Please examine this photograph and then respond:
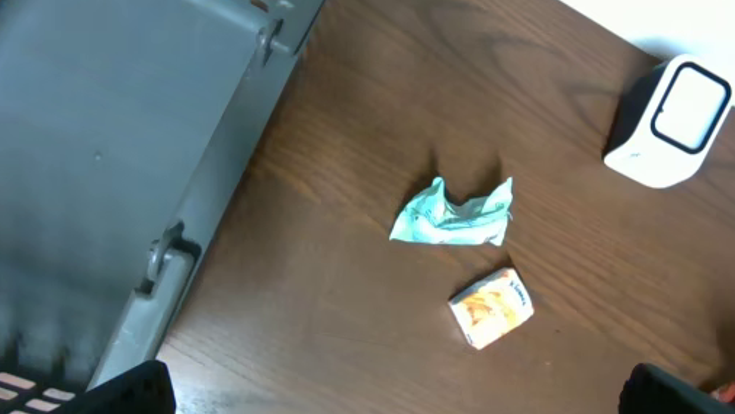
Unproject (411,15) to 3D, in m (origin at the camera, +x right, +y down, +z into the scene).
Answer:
(0.051, -0.218, 0.542)

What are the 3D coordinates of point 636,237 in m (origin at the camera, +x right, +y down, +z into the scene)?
(0.323, 0.036, 0.546)

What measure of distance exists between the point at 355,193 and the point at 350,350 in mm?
159

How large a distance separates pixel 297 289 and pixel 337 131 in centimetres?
16.9

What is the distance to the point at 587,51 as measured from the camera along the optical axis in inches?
22.73

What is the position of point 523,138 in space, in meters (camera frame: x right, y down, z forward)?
(0.181, -0.079, 0.541)

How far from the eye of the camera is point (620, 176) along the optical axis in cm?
55.6

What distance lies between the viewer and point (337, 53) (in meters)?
0.52

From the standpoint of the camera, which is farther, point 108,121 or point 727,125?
point 727,125

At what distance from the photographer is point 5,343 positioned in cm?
41.6

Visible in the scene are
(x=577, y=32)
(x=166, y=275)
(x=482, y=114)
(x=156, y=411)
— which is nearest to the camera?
(x=156, y=411)

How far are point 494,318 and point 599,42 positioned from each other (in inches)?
14.82

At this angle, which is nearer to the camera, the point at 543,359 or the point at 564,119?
the point at 543,359

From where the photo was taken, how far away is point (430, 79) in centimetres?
53.3

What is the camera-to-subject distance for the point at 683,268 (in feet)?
1.80

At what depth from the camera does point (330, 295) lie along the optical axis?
0.47 meters

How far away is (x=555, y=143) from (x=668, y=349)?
27.8 cm

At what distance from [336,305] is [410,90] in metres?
0.25

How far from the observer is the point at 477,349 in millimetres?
490

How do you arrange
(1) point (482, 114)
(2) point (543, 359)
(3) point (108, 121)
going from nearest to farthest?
(3) point (108, 121) < (2) point (543, 359) < (1) point (482, 114)

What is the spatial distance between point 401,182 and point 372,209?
4.4cm

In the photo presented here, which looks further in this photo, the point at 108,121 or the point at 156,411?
the point at 108,121

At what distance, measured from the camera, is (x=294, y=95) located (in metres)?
0.50
